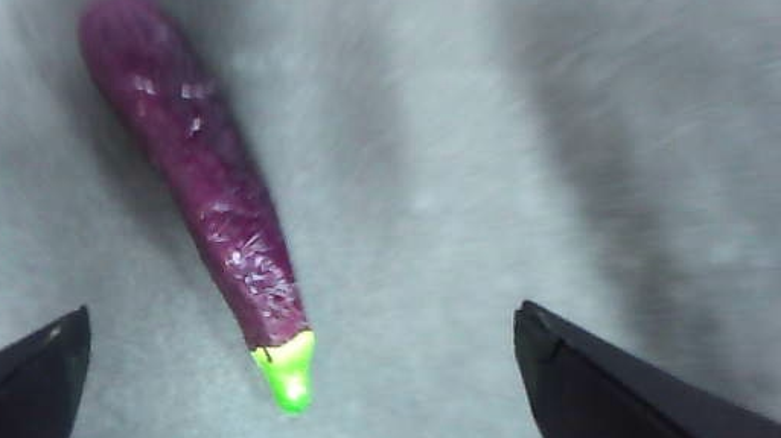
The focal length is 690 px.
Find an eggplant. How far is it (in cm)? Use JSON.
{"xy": [200, 178], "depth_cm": 24.8}
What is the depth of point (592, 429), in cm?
10.5
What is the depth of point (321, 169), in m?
0.299
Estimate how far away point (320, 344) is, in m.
0.282
